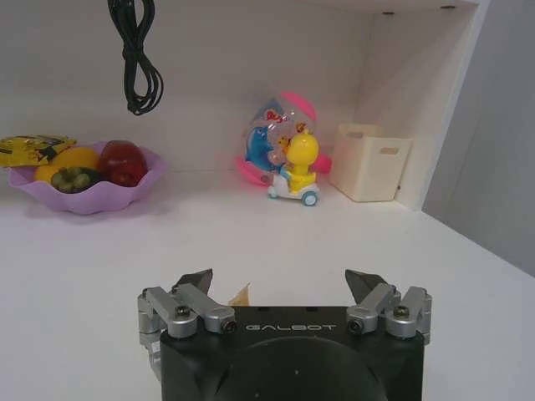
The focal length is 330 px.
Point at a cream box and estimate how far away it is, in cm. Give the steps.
Pixel: (371, 161)
Edge pixels: (333, 154), (402, 176)
Apparent span = √((402 - 333)² + (176 - 154)²) = 72 px
Real span ≈ 13.4 cm
Distance = focal length · real span / apparent span = 330 · 13.4 / 72 = 61.4 cm
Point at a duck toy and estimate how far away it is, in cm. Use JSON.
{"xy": [303, 153], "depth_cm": 52.9}
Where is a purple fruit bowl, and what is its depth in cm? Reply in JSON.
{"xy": [84, 180], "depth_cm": 43.6}
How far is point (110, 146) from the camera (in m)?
0.516
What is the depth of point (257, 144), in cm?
56.6
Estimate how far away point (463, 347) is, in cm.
30.5
